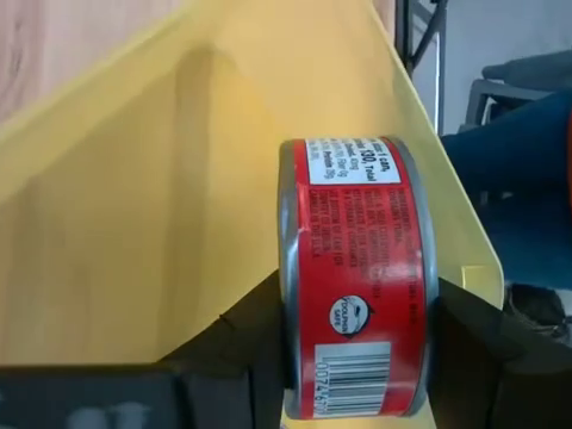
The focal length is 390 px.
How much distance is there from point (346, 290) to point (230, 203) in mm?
100

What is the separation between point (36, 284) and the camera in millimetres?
126

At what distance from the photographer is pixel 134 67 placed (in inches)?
5.78

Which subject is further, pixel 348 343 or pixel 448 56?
pixel 448 56

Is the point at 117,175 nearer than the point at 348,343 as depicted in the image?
No

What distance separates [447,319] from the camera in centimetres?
7.4

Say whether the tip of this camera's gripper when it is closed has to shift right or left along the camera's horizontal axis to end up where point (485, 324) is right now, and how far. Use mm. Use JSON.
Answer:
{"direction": "right", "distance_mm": 18}

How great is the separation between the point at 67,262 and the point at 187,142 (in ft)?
0.203

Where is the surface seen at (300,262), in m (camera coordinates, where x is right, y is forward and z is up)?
(0.003, 0.081, -0.010)

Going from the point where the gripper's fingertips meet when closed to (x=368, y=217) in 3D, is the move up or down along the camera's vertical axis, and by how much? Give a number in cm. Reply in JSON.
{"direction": "up", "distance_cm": 2.0}

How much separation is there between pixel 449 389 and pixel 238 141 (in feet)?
0.435

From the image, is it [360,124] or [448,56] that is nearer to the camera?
[360,124]

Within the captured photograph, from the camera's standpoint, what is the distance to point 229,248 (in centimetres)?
16.9

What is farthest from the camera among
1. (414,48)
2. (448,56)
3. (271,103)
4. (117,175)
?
(448,56)

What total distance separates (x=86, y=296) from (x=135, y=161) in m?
0.050

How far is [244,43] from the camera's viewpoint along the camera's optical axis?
0.582ft

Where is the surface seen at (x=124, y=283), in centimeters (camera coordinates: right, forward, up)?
(-5.7, 14.2, -2.5)

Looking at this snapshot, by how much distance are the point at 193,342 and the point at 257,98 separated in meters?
0.138

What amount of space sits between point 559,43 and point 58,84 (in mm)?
3926

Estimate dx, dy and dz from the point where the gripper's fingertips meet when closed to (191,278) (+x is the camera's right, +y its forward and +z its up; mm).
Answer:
(-56, 50, -5)

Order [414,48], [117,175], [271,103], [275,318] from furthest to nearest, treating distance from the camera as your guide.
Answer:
[414,48], [271,103], [117,175], [275,318]

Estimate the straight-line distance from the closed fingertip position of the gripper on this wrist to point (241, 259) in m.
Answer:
0.075

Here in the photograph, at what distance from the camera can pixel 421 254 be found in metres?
0.082

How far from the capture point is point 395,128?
165 mm

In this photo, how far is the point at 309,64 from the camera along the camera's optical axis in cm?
16.2

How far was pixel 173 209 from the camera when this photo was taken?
154mm

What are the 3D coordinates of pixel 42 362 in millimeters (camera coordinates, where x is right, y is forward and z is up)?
(-76, 125, -46)
